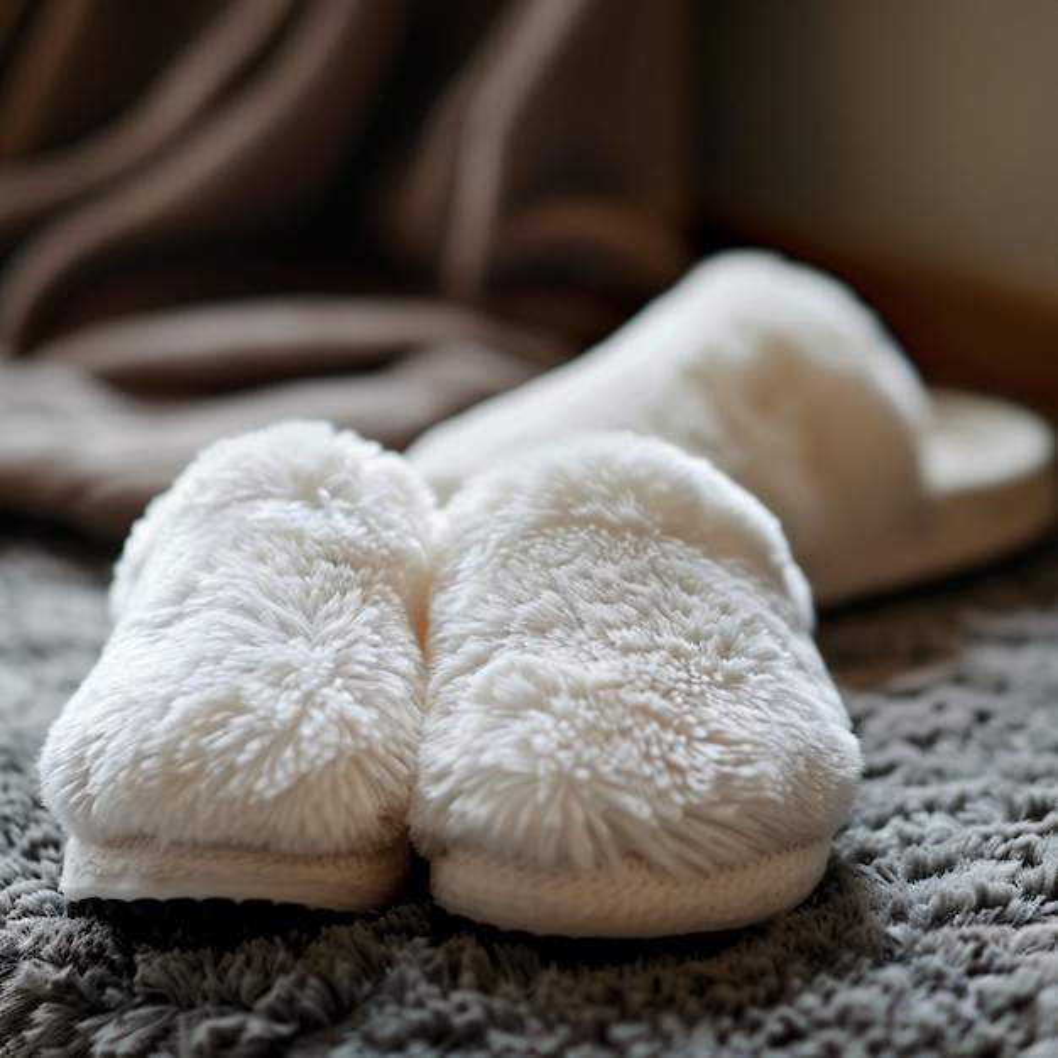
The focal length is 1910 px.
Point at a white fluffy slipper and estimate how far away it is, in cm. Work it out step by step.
Location: (624, 700)
Endpoints: (583, 436), (661, 933)
Size in the image = √((661 − 583)² + (933 − 436)²) = 503 px
Real size ≈ 12.0 cm
Distance = focal length × real size ÷ size in the image = 1910 × 12.0 ÷ 503 = 45.6 cm
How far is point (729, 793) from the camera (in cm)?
44.1
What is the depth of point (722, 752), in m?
0.448
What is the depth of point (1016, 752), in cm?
55.3
